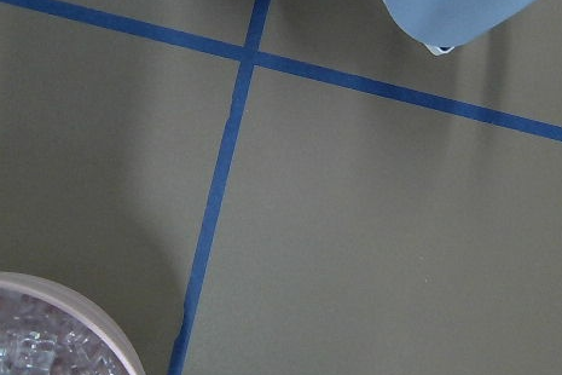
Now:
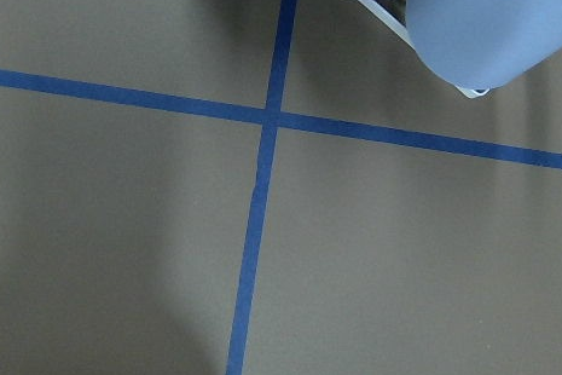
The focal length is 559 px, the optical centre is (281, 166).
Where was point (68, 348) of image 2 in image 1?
[45, 250]
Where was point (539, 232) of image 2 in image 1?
[482, 184]
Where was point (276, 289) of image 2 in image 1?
[239, 214]
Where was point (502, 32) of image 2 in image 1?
out of view
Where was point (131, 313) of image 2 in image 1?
[105, 224]
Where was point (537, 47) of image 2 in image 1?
[490, 12]
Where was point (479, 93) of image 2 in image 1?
[443, 51]
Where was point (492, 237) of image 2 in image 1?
[440, 185]
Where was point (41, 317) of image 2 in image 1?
[22, 220]
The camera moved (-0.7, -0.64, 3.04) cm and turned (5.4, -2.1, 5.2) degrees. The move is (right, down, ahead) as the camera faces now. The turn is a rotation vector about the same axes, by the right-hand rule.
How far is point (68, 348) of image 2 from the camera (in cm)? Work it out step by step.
In image 1: (45, 250)
Lens distortion: small
With the camera's turn undone = (45, 250) rotated by (-5.4, 2.1, -5.2) degrees = (75, 324)
Disparity in y = 324 − 348 = -24 px
Pixels from centre = 324 − 166 = 158 px
Depth = (focal length × move down − pixels from centre × move ahead) ÷ disparity = (559 × (-0.64) − 158 × 3.04) ÷ (-24) = (-357.76 − 480.32) ÷ (-24) = -838.08 ÷ (-24) = 34.9 cm
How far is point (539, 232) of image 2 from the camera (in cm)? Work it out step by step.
In image 1: (482, 184)
Lens distortion: small
With the camera's turn undone = (482, 184) rotated by (-5.4, 2.1, -5.2) degrees = (510, 218)
Disparity in x = 510 − 539 = -29 px
Pixels from centre = 510 − 281 = 229 px
Depth = (focal length × move right − pixels from centre × move ahead) ÷ disparity = (559 × (-0.7) − 229 × 3.04) ÷ (-29) = (-391.3 − 696.16) ÷ (-29) = -1087.46 ÷ (-29) = 37.5 cm
